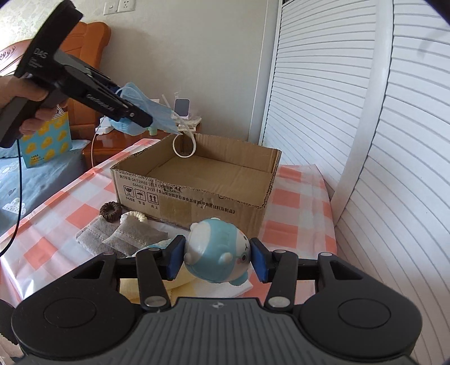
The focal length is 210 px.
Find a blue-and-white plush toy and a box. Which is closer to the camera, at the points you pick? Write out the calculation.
Blue-and-white plush toy: pixel (216, 247), depth ≈ 11.3 cm
Box: pixel (225, 181), depth ≈ 43.5 cm
Comparison: 11.3 < 43.5
Closer to the camera: blue-and-white plush toy
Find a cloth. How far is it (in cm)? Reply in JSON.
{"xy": [44, 251], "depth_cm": 24.2}
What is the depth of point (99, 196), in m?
0.380
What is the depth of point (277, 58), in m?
0.837
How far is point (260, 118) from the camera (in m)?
1.081
